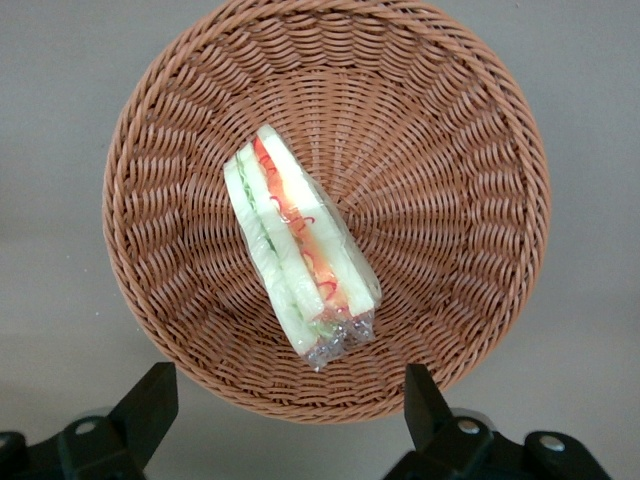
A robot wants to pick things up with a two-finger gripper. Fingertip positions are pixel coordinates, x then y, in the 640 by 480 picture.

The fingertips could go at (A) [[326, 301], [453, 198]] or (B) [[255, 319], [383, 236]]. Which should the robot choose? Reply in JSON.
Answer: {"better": "B", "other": "finger_hits_object"}

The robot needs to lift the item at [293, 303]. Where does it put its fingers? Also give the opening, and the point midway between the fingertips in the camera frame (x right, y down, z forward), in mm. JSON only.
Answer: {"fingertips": [[263, 310], [364, 231]], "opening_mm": 72, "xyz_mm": [-6, 15, 214]}

